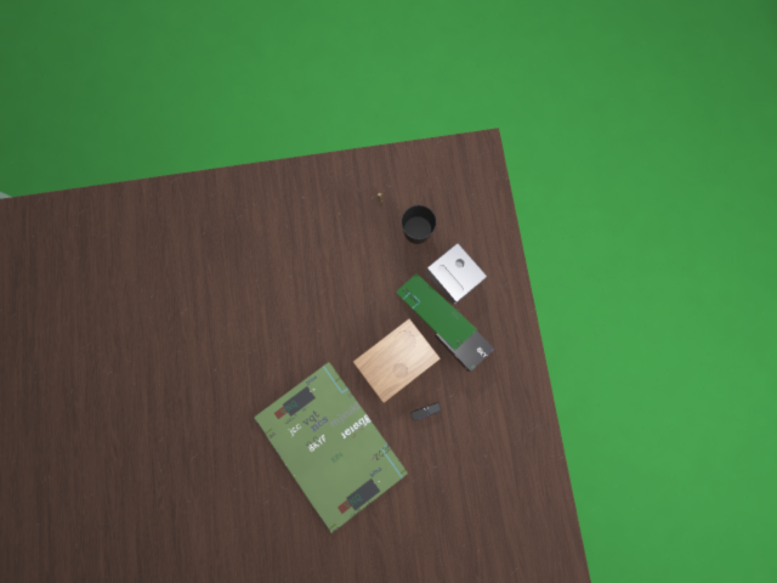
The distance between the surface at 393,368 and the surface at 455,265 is 212 millimetres.
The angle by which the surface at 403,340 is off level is 0 degrees.
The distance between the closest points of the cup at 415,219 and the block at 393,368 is 138 millimetres.
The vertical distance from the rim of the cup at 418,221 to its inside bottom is 46 millimetres.
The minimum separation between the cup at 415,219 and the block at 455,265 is 40 millimetres.
